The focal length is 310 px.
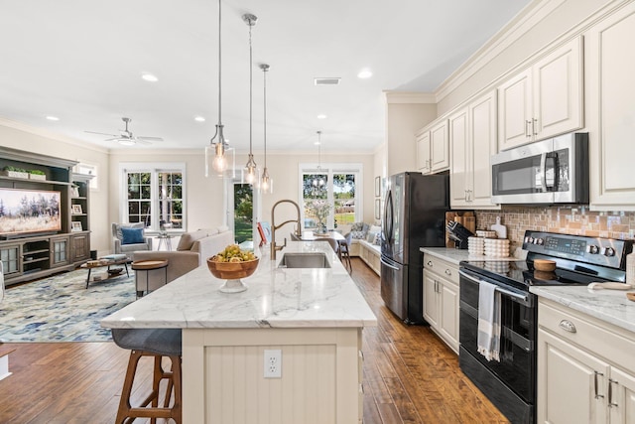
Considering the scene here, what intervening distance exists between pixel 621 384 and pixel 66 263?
7858 millimetres

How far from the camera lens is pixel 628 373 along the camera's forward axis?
4.00 ft

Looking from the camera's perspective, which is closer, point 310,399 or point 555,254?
point 310,399

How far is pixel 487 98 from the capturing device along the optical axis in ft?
8.73

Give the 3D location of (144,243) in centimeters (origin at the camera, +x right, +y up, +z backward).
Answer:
(-377, -69, -686)

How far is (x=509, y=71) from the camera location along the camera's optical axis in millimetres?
2424

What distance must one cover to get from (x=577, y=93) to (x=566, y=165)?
1.33 feet

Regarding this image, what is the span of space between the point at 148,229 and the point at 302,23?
22.9 feet

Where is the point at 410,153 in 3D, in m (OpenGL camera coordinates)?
(1.26, 0.79, -4.27)

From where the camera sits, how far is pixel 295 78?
374cm

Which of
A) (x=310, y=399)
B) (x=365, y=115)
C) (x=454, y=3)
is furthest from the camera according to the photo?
(x=365, y=115)

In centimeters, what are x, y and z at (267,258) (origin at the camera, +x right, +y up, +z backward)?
(-43, -40, -268)

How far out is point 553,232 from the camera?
2.29 m

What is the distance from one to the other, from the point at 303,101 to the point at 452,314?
3.35 metres

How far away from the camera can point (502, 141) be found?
2502mm

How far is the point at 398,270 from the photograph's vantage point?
11.6 feet

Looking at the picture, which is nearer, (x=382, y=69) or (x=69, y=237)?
(x=382, y=69)

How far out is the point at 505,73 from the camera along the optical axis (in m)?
2.47

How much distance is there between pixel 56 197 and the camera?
6.07 meters

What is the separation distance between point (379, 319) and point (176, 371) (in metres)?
2.62

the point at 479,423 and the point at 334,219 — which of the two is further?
the point at 334,219

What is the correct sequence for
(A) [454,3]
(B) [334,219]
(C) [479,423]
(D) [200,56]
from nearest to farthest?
(C) [479,423]
(A) [454,3]
(D) [200,56]
(B) [334,219]

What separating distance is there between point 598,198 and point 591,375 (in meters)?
0.92
